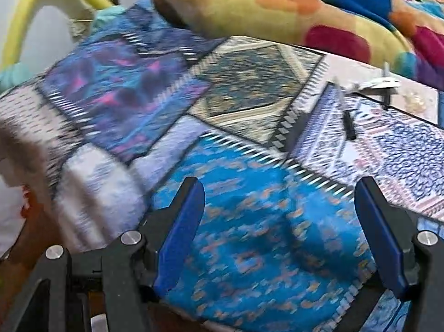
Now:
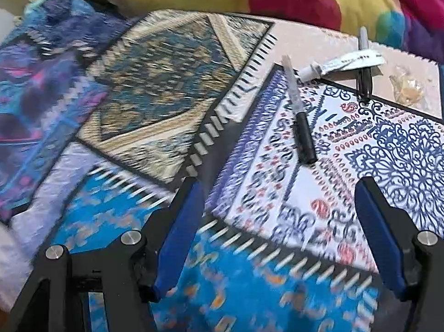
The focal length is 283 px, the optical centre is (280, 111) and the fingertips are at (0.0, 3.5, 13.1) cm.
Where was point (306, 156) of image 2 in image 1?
[350, 135]
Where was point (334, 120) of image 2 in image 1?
[366, 117]
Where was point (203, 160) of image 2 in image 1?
[289, 131]
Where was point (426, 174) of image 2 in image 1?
[425, 154]
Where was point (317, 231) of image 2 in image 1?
[358, 176]
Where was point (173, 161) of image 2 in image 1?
[266, 132]
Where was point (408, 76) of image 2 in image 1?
[415, 95]
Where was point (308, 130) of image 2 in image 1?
[350, 122]
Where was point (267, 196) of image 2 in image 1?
[327, 154]
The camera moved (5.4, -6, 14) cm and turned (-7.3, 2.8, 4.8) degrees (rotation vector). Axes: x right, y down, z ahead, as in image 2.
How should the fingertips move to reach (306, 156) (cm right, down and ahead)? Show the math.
In image 1: (350, 135)
Lens distortion: small
Without the rotation = (350, 135) rotated by (7.3, -2.8, -4.8) degrees = (336, 94)
Parallax in y = 94 - 156 = -62 px
Pixels from centre = 94 - 111 = -17 px
Depth = (focal length × move down - pixels from centre × move ahead) / parallax = (283 × (-6) - (-17) × 14) / (-62) = (-1698 - (-238)) / (-62) = -1460 / (-62) = 23.5 cm
Right of the camera = (x - centre x) × depth / focal length = (306 - 280) × 23.5 / 283 = 2.2 cm
Down from the camera = (y - centre y) × depth / focal length = (156 - 111) × 23.5 / 283 = 3.7 cm
Offset = (right, down, depth) - fingertips = (2.2, 3.7, 23.5) - (0.0, 3.5, 13.1) = (2.2, 0.2, 10.4) cm
Between the fingers? no
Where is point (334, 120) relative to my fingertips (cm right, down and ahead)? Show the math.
In image 1: (366, 117)
Lens distortion: small
Without the rotation = (366, 117) rotated by (7.3, -2.8, -4.8) degrees = (350, 74)
Parallax in y = 74 - 120 = -46 px
Pixels from centre = 74 - 111 = -37 px
Depth = (focal length × move down - pixels from centre × move ahead) / parallax = (283 × (-6) - (-37) × 14) / (-46) = (-1698 - (-518)) / (-46) = -1180 / (-46) = 25.7 cm
Right of the camera = (x - centre x) × depth / focal length = (334 - 280) × 25.7 / 283 = 4.9 cm
Down from the camera = (y - centre y) × depth / focal length = (120 - 111) × 25.7 / 283 = 0.8 cm
Offset = (right, down, depth) - fingertips = (4.9, 0.8, 25.7) - (0.0, 3.5, 13.1) = (4.9, -2.7, 12.6) cm
Between the fingers? no
